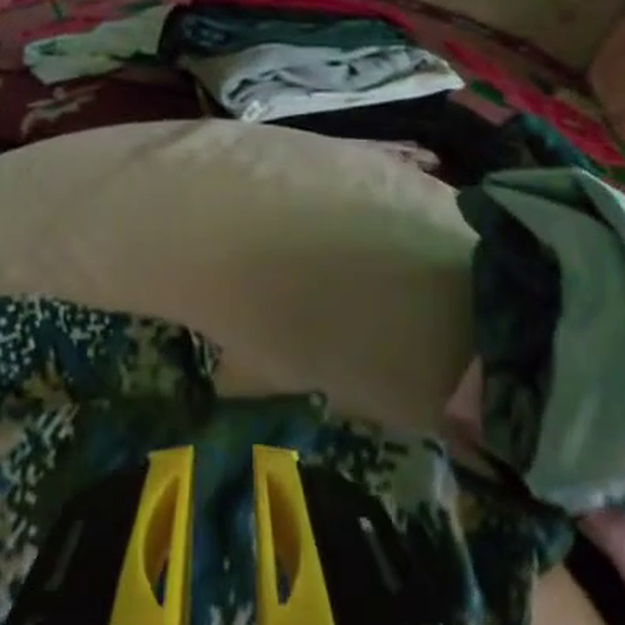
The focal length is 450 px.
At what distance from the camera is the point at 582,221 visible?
10.59 inches

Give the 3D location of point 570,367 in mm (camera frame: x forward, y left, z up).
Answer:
(228, -142, -21)

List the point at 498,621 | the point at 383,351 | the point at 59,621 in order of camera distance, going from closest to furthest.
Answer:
the point at 59,621
the point at 498,621
the point at 383,351

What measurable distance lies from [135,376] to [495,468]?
271mm

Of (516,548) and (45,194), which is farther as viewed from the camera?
(45,194)

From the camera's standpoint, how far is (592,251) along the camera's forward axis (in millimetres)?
249

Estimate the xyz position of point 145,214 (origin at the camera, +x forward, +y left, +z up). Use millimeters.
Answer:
(426, 159, 103)

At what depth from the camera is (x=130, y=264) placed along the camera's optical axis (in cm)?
38.0

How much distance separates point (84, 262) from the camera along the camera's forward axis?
0.374 meters

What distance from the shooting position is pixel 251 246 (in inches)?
16.51

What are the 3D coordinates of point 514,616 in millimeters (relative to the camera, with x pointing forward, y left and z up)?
(233, -144, -182)

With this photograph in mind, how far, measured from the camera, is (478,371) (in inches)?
13.13

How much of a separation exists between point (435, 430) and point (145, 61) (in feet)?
2.868

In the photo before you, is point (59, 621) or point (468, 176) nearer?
point (59, 621)

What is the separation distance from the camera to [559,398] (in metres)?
0.229

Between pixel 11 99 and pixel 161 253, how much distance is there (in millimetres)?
634

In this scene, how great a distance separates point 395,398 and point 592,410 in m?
0.156

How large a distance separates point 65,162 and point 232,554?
1.556 ft

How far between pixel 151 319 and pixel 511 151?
591 millimetres

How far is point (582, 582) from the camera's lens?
27.8 cm

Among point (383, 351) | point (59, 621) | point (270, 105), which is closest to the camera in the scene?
point (59, 621)

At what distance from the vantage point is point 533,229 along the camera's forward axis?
0.975 feet

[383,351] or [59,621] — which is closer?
[59,621]
